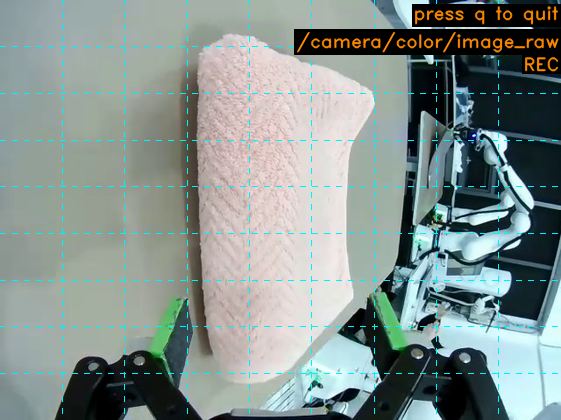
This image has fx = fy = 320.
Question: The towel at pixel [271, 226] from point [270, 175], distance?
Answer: roughly 1.4 inches

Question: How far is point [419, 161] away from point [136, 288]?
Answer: roughly 61.4 inches

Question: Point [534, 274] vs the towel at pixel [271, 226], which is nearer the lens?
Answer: the towel at pixel [271, 226]

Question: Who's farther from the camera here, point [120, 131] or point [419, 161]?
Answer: point [419, 161]

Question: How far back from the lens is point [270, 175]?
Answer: roughly 8.1 inches

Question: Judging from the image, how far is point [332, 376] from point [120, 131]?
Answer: roughly 28.7 inches

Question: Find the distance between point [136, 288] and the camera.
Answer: roughly 7.8 inches

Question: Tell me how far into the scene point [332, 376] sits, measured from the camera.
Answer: roughly 27.7 inches

